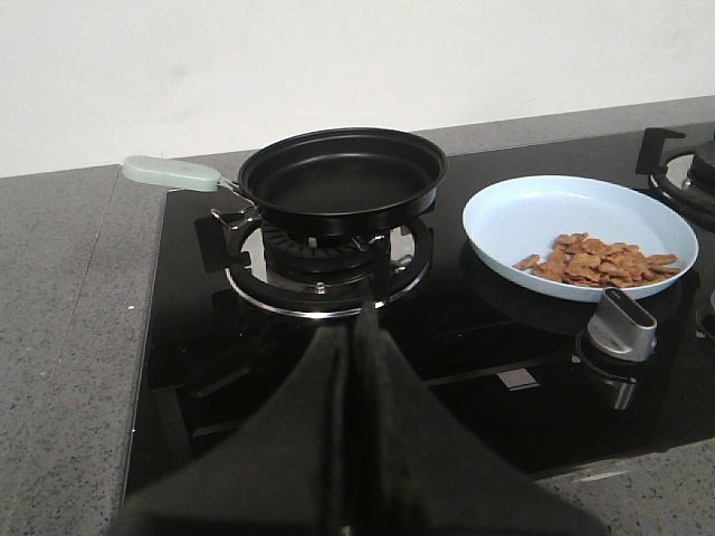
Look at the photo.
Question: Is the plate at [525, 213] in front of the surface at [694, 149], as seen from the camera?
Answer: Yes

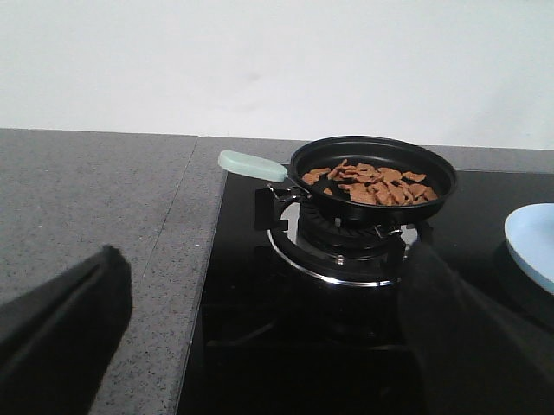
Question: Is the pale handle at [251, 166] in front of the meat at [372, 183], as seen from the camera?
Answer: Yes

